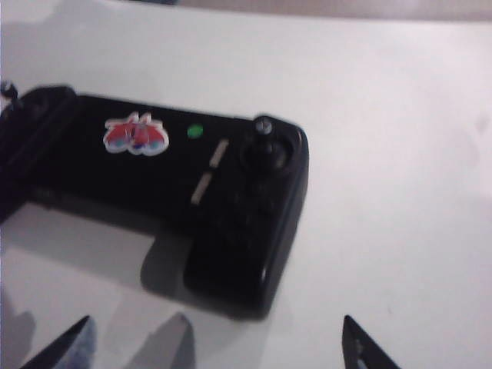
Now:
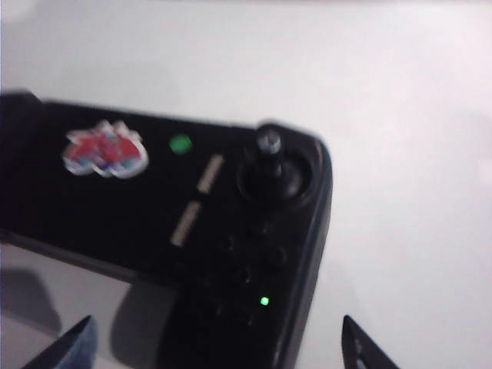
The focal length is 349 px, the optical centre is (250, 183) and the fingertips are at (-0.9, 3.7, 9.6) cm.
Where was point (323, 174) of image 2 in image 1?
[300, 151]
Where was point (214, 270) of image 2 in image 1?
[223, 215]
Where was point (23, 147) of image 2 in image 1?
[68, 130]
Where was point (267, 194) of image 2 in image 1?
[261, 165]
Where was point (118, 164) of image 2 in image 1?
[146, 145]
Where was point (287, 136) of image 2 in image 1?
[277, 123]
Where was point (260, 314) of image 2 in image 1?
[255, 241]
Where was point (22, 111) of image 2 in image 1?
[66, 102]
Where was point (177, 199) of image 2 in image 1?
[194, 171]
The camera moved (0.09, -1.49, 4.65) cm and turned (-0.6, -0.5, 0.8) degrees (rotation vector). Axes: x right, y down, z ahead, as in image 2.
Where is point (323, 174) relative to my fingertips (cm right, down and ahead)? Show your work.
In image 1: (300, 151)
Lens distortion: small
Corrected for the turn = (300, 151) rotated by (0.6, 0.5, -0.8) degrees = (303, 147)
Shift in y = 147 - 174 = -27 px
Pixels from centre = 147 - 183 = -36 px
Depth = (focal length · move down - pixels from centre · move ahead) / shift = (349 · (-1.49) - (-36) · 4.65) / (-27) = (-520.01 - (-167.4)) / (-27) = -352.61 / (-27) = 13.1 cm
Right of the camera = (x - centre x) · depth / focal length = (323 - 250) · 13.1 / 349 = 2.7 cm
Down from the camera = (y - centre y) · depth / focal length = (174 - 183) · 13.1 / 349 = -0.3 cm
Offset = (right, down, depth) - fingertips = (2.7, -0.3, 13.1) - (-0.9, 3.7, 9.6) = (3.6, -4.0, 3.5) cm
Is that point where the fingertips would close? no
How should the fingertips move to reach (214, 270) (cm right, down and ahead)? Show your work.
In image 1: (223, 215)
Lens distortion: small
Corrected for the turn = (223, 215) rotated by (0.6, 0.5, -0.8) degrees = (227, 212)
Shift in y = 212 - 270 = -58 px
Pixels from centre = 212 - 183 = 29 px
Depth = (focal length · move down - pixels from centre · move ahead) / shift = (349 · (-1.49) - 29 · 4.65) / (-58) = (-520.01 - 134.85) / (-58) = -654.86 / (-58) = 11.3 cm
Right of the camera = (x - centre x) · depth / focal length = (214 - 250) · 11.3 / 349 = -1.2 cm
Down from the camera = (y - centre y) · depth / focal length = (270 - 183) · 11.3 / 349 = 2.8 cm
Offset = (right, down, depth) - fingertips = (-1.2, 2.8, 11.3) - (-0.9, 3.7, 9.6) = (-0.3, -0.9, 1.7) cm
Is that point where the fingertips would close? no
